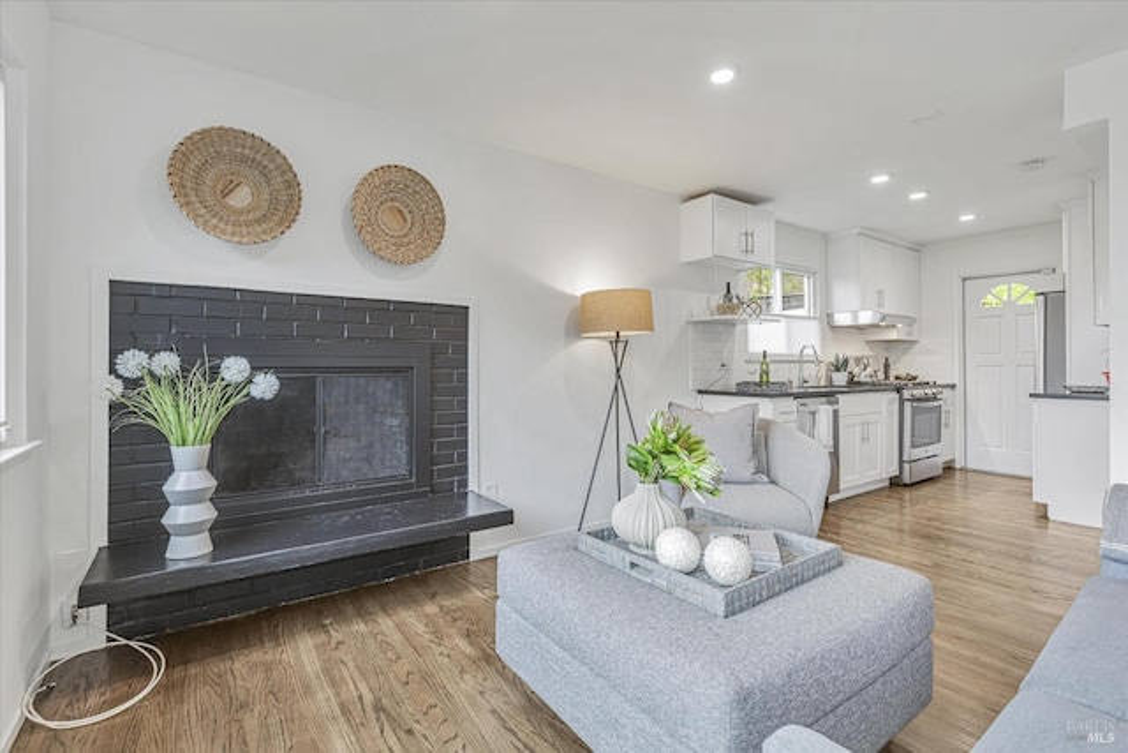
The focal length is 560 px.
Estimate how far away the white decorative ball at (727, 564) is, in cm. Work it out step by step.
Opposite edges: (702, 560), (752, 560)
True size ~ 13.8 cm
Apparent size = 752 - 702 = 50 px
Depth = focal length * true size / apparent size = 560 * 13.8 / 50 = 154.6 cm
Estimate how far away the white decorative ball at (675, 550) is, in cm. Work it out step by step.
Opposite edges: (653, 551), (702, 551)
True size ~ 14.2 cm
Apparent size = 702 - 653 = 49 px
Depth = focal length * true size / apparent size = 560 * 14.2 / 49 = 162.3 cm
